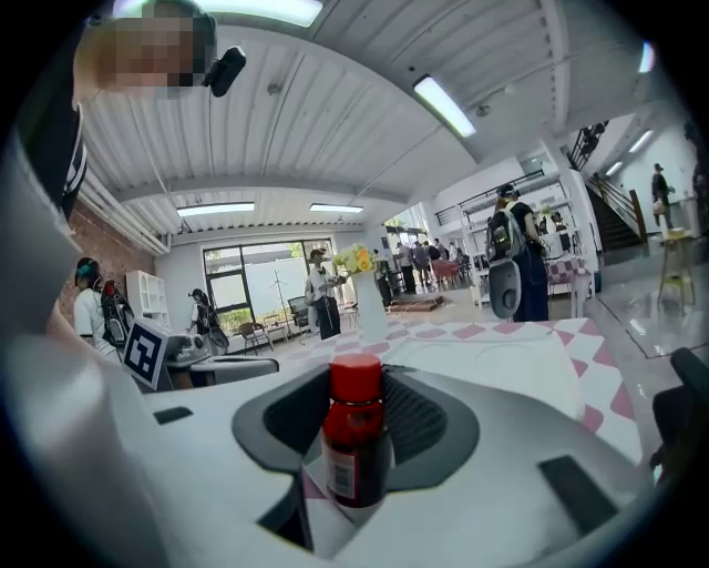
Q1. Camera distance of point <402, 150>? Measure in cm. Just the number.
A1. 227

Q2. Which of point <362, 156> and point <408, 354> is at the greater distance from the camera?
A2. point <362, 156>

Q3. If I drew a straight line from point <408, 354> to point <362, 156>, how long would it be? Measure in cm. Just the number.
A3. 293

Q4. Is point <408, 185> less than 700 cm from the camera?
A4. yes

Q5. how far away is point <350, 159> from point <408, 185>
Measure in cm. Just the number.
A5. 169

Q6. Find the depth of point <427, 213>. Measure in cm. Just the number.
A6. 491

